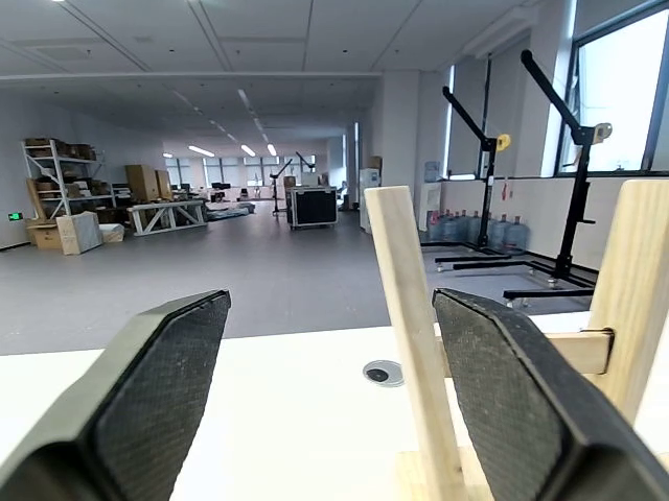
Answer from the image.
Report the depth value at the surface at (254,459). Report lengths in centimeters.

approximately 29.8 cm

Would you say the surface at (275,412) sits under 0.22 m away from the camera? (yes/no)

no

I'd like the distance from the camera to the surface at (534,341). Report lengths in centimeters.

approximately 6.2 cm

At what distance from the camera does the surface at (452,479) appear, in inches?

approximately 7.6 in

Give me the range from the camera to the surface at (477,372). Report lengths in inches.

approximately 2.9 in

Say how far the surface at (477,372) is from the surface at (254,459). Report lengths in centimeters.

approximately 29.1 cm

